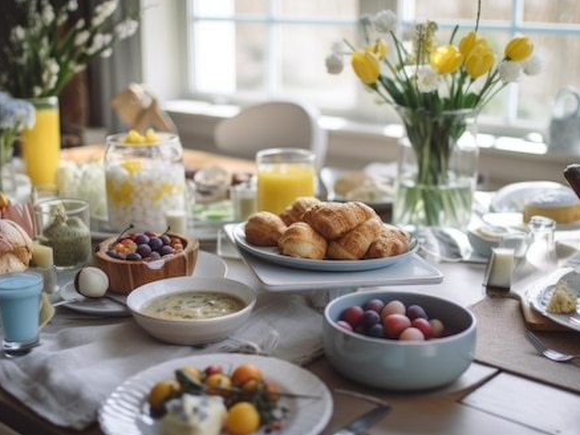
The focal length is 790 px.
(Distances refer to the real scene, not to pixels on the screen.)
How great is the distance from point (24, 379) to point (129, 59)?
310 cm

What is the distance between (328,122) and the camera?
344cm

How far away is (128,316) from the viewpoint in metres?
1.26

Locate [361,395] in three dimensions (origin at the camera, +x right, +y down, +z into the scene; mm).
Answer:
(90, 225, 989)

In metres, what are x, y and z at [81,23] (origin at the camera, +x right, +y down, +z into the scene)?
(-0.57, -0.53, 2.18)

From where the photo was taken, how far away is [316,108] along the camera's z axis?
142 inches

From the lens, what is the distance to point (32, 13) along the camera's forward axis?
2188 mm

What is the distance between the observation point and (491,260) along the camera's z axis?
1380 mm

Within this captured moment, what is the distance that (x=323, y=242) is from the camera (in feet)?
4.25

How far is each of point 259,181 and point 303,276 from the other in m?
0.55

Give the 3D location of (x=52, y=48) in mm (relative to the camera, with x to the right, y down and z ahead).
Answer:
(-665, -474, 2243)

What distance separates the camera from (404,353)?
38.8 inches

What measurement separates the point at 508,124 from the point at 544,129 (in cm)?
19

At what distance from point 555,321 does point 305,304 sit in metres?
0.40

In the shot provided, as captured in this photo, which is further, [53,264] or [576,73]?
[576,73]

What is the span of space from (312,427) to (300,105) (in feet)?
6.39

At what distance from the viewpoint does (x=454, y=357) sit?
101 centimetres

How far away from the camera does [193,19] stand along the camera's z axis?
4.00 m

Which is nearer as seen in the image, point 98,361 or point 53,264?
point 98,361

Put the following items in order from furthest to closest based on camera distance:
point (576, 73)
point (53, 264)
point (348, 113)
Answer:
1. point (348, 113)
2. point (576, 73)
3. point (53, 264)

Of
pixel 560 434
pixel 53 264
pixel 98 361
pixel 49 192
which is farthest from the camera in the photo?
pixel 49 192

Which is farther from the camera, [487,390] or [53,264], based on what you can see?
[53,264]

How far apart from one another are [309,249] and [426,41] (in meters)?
0.57
